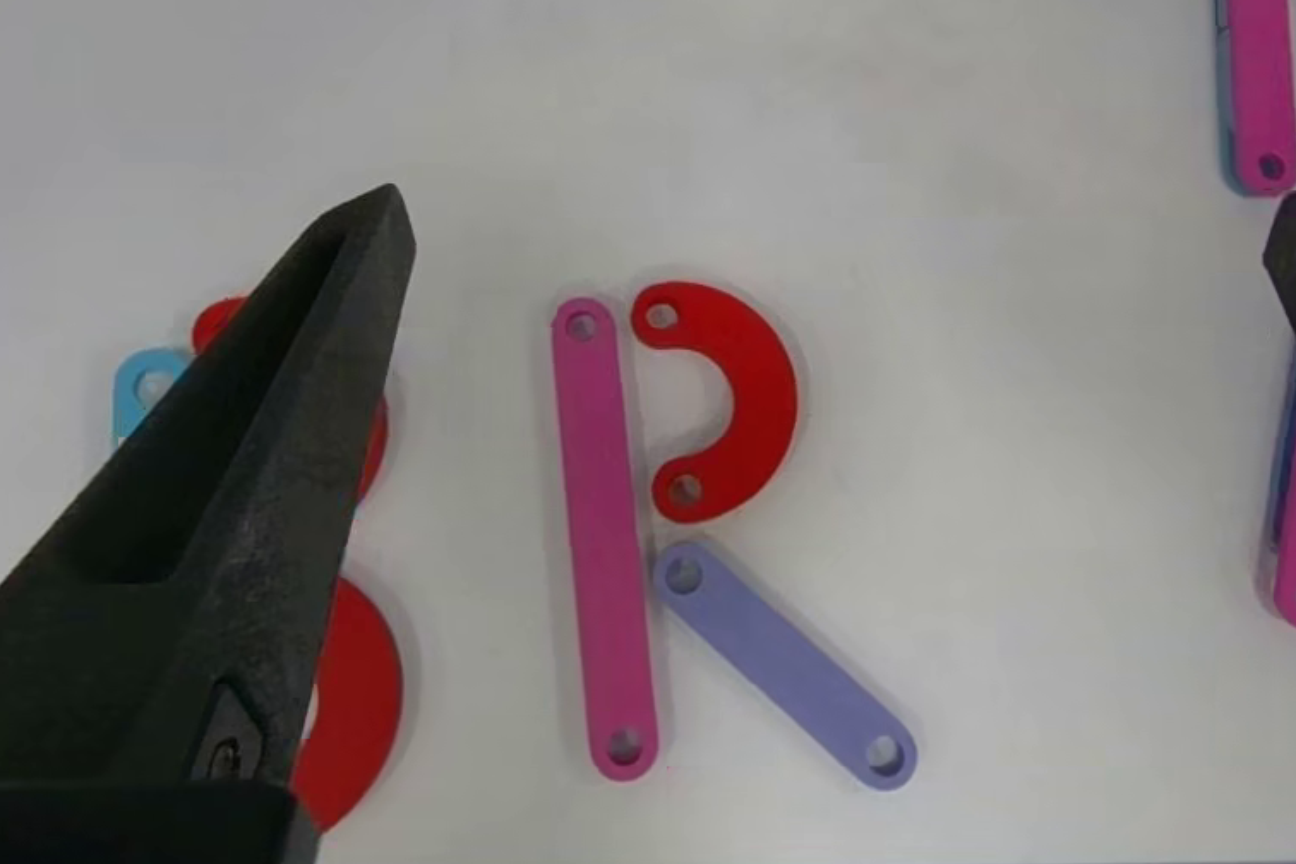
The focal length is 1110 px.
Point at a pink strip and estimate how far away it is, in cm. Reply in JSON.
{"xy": [602, 537], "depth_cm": 30.1}
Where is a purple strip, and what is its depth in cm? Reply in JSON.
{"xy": [777, 664], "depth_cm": 29.6}
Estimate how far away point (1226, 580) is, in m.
0.32
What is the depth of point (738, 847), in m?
0.29
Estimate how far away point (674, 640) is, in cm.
30.0
